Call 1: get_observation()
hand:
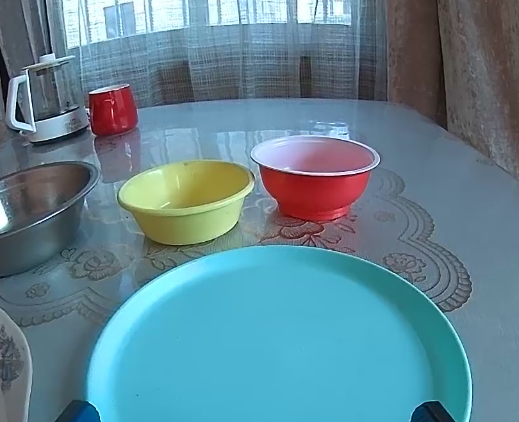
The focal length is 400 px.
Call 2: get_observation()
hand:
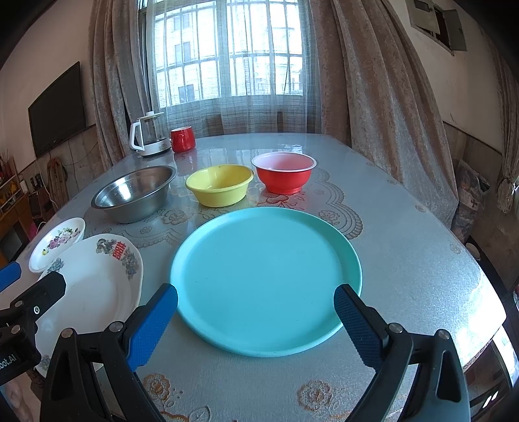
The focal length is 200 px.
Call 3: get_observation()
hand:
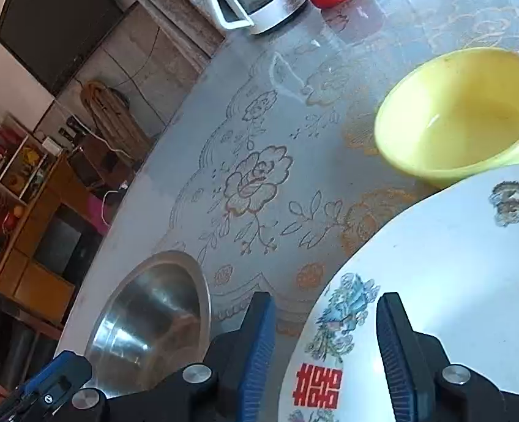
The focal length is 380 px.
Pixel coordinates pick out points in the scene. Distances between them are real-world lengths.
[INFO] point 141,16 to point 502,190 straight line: 161 cm
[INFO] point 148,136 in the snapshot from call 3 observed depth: 199 cm
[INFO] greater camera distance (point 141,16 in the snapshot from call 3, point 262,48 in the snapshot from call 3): point 141,16 in the snapshot from call 3
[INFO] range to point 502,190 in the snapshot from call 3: 14 cm
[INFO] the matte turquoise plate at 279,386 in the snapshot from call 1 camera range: 19 cm
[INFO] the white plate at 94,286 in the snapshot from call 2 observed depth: 18 cm
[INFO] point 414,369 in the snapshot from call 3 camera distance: 8 cm
